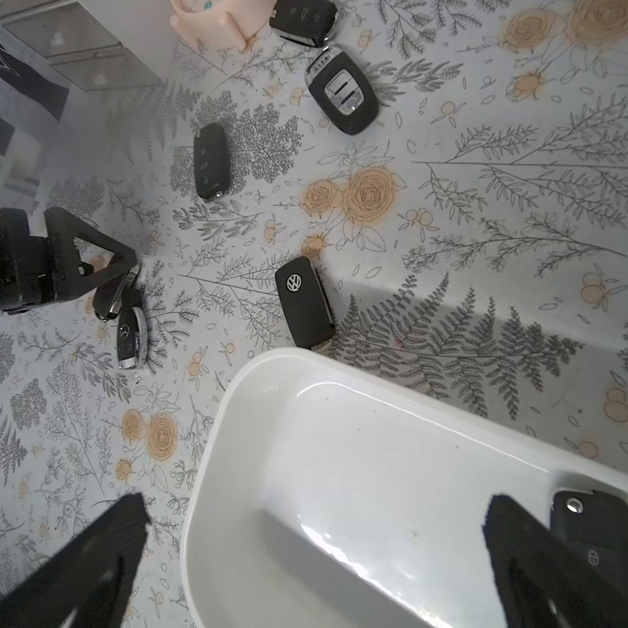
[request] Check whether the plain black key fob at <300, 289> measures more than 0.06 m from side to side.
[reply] No
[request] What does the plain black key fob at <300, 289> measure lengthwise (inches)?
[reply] 2.5 in or so.
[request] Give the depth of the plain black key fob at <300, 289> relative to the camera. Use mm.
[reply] Around 261 mm.
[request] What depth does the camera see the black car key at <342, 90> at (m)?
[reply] Somewhere near 0.276 m.
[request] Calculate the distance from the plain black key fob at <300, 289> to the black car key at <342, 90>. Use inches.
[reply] Close to 5.9 in.
